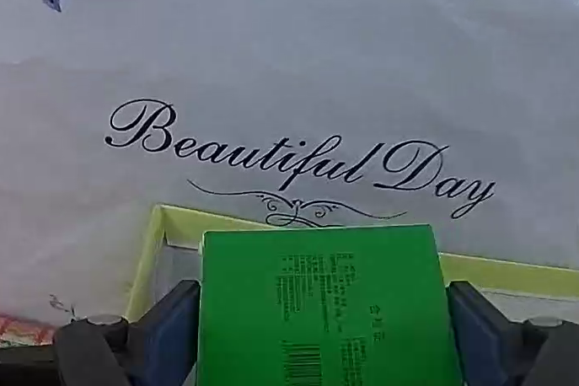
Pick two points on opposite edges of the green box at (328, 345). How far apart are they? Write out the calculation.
Physical span ≈ 5.3 cm
Edge pixels: (197, 345), (454, 345)
Apparent span = 454 - 197 = 257 px
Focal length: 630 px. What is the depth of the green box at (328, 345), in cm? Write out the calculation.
Depth = focal length * physical span / apparent span = 630 * 5.3 / 257 = 13.0 cm
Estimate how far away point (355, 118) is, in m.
0.26
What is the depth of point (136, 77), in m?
0.24
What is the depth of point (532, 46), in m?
0.24
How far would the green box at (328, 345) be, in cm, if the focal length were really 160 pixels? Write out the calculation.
Depth = focal length * physical span / apparent span = 160 * 5.3 / 257 = 3.3 cm
